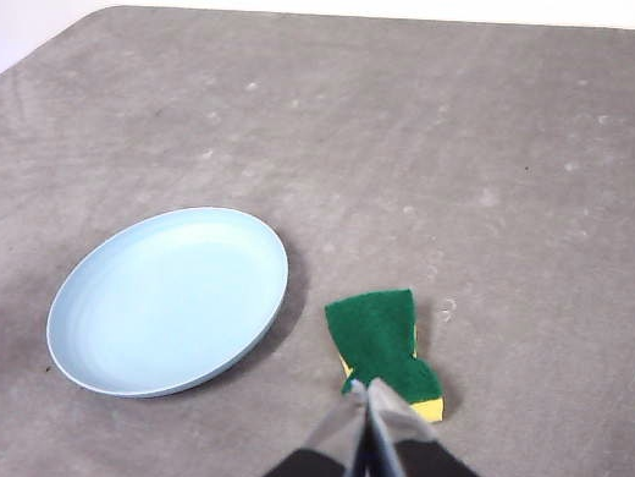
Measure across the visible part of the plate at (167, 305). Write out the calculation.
Actual span ≈ 20.1 cm
Edge pixels: (54, 360), (282, 246)
Span in pixels = √((282 - 54)² + (360 - 246)²) = 255 px
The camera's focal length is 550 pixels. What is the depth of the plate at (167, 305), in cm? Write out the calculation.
Depth = focal length · actual span / span in pixels = 550 · 20.1 / 255 = 43.4 cm
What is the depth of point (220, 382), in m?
0.42
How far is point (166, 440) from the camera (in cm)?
39.6
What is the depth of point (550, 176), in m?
0.52
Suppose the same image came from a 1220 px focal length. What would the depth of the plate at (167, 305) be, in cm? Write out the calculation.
Depth = focal length · actual span / span in pixels = 1220 · 20.1 / 255 = 96.2 cm
